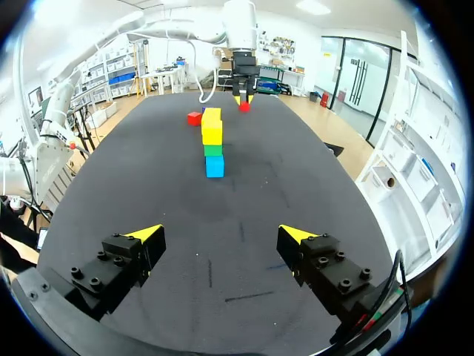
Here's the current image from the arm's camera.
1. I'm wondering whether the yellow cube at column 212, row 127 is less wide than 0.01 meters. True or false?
false
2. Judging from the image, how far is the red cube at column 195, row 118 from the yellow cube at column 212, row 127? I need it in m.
0.209 meters
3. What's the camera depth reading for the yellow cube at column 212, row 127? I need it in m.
0.229 meters
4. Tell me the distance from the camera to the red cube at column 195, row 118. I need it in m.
0.409 meters
